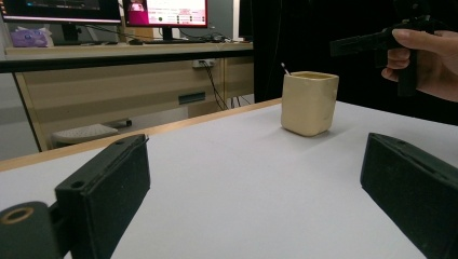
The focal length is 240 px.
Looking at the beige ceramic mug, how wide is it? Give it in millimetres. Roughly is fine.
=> 96 millimeters.
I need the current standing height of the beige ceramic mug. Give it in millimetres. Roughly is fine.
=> 109 millimeters.
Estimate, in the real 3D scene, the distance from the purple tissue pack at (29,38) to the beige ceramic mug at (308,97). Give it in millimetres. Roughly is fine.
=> 1348 millimeters.
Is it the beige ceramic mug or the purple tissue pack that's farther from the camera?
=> The purple tissue pack.
